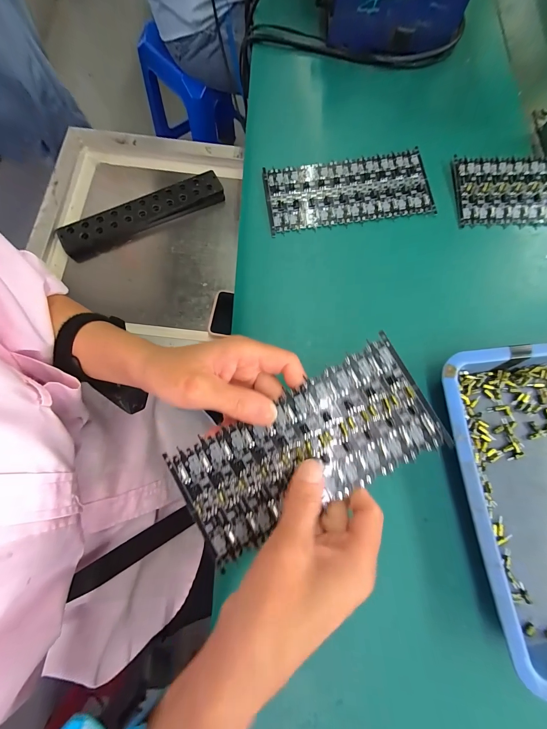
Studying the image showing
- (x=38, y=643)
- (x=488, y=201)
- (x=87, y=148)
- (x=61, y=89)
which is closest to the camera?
(x=38, y=643)

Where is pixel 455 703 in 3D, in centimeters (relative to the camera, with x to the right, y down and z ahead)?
(12.5, 23.2, 19.7)

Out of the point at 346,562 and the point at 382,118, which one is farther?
the point at 382,118

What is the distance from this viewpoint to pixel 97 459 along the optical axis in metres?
0.308

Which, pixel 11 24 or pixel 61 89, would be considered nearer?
pixel 11 24

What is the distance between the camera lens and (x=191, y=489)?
0.606 feet

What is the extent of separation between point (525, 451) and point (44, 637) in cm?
35.9

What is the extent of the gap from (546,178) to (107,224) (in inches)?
23.64

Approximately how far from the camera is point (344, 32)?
330 millimetres

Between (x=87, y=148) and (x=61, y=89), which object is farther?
(x=61, y=89)

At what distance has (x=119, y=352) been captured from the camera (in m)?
0.216

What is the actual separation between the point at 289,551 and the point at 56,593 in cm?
18.9

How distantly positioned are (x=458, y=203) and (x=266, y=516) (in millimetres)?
335

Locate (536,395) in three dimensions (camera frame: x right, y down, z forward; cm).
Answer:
(21.4, 2.5, 23.4)

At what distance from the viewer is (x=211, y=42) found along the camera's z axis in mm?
653

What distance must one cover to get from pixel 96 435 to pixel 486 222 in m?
0.464

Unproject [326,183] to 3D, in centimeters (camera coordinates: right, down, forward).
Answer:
(5.5, -18.7, 29.8)

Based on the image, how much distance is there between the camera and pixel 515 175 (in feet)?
0.953

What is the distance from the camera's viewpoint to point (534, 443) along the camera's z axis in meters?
0.225

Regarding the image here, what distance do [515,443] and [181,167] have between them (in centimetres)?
65.9

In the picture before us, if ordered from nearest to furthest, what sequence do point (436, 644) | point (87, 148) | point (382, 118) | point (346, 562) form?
point (346, 562)
point (436, 644)
point (382, 118)
point (87, 148)

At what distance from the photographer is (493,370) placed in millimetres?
236

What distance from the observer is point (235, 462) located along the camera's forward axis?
0.185 metres
